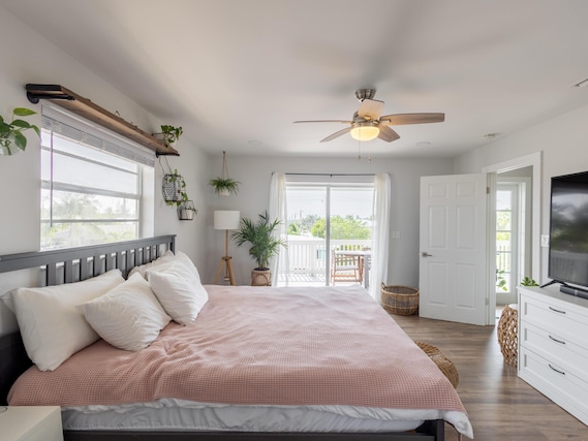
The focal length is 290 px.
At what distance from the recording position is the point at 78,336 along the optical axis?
165 centimetres

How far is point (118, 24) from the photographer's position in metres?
1.59

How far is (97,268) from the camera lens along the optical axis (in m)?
2.18

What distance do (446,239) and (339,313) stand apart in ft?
8.57

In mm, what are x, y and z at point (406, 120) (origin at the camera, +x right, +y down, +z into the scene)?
(885, -785, 2261)

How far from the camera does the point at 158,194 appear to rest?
308 cm

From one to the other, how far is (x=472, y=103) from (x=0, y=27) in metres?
3.22

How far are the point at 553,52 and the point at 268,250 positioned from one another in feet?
12.6

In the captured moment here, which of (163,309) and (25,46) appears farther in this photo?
(163,309)

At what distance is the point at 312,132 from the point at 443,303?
3.04 meters

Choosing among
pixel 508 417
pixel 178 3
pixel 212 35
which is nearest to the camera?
pixel 178 3

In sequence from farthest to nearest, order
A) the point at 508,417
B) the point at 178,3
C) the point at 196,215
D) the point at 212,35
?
1. the point at 196,215
2. the point at 508,417
3. the point at 212,35
4. the point at 178,3

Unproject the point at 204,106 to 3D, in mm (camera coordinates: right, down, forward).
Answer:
(-837, -1066, 2773)

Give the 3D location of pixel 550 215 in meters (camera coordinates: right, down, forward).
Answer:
(2.35, -0.05, 2.60)

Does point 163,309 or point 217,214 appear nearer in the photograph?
point 163,309

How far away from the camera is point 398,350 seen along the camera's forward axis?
1.72 m

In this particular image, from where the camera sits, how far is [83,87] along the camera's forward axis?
81.4 inches

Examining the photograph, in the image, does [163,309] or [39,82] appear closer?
[39,82]

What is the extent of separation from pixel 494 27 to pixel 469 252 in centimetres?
318

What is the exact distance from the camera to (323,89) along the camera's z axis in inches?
90.9

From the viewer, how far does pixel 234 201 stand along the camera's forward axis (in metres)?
4.95

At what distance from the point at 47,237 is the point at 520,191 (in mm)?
5967

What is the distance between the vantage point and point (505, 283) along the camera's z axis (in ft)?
15.8
